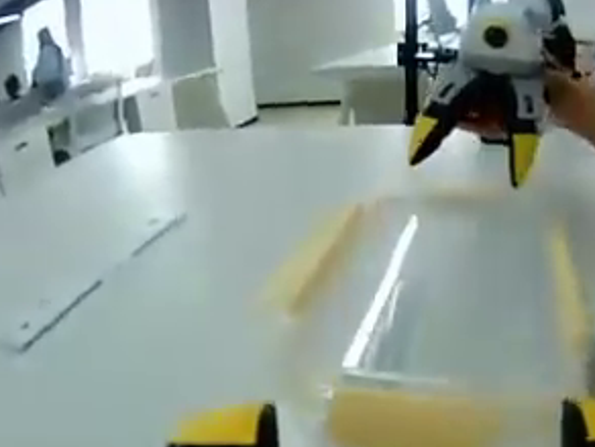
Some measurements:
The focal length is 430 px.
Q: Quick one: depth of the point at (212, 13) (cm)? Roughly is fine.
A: ~381 centimetres
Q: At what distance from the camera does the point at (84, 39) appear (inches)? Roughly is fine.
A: ~207 inches
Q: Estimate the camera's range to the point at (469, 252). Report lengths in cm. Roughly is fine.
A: ~37 centimetres
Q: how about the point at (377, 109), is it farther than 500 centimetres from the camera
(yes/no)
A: no
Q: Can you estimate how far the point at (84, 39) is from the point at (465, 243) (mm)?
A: ~6461 millimetres
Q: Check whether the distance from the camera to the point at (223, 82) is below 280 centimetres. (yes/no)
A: no
